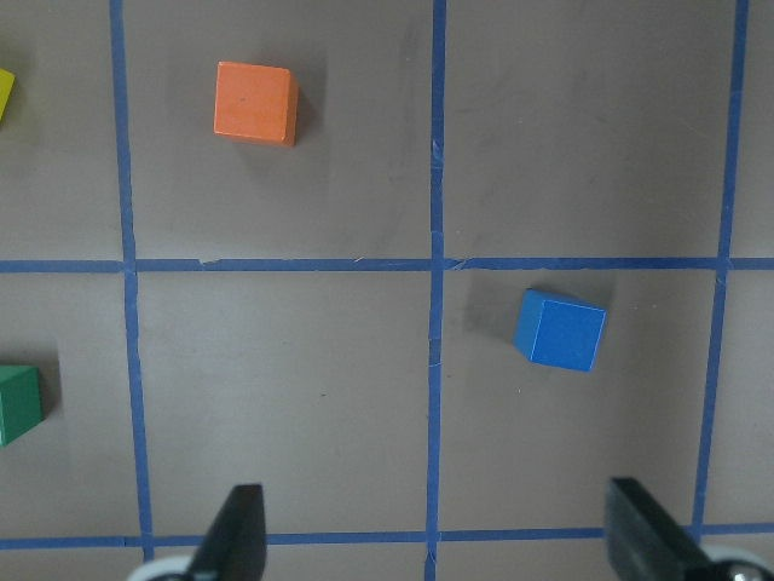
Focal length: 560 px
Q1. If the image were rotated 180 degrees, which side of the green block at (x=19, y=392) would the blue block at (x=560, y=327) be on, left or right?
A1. left

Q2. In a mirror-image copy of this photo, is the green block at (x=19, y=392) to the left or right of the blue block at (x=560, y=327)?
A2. right

